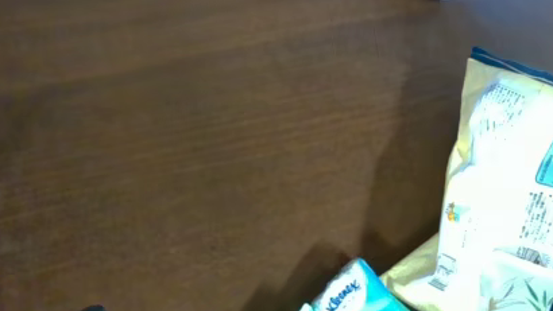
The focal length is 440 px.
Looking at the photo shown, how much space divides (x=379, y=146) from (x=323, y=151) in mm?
49

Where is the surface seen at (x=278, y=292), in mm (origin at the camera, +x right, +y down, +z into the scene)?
(2, 106, 335)

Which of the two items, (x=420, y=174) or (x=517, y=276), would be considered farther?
(x=420, y=174)

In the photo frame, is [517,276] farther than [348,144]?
No

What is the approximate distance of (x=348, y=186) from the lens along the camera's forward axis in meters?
0.358

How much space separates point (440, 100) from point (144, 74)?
0.259 metres

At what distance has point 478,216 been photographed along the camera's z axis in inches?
12.02

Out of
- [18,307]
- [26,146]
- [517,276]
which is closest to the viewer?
[517,276]

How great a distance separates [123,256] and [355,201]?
18.5cm

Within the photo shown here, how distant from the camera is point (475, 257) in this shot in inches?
11.66

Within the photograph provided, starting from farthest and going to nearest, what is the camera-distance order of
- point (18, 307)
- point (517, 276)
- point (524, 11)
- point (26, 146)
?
1. point (524, 11)
2. point (26, 146)
3. point (18, 307)
4. point (517, 276)

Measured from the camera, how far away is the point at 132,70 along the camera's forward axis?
1.301ft

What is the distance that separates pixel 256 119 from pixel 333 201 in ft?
0.314

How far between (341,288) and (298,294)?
0.046m

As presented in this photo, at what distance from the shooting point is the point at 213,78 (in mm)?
392

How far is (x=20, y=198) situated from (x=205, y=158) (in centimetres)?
14.4

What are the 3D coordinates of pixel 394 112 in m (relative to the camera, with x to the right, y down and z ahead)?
(0.104, -0.038, 0.377)

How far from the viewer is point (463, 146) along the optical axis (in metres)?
0.314

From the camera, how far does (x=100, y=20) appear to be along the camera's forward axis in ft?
1.352

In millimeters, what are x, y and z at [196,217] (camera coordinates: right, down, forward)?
(-62, 49, 355)

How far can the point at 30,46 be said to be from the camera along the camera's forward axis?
15.99 inches

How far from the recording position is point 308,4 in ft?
1.353

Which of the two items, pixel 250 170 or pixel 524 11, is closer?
pixel 250 170
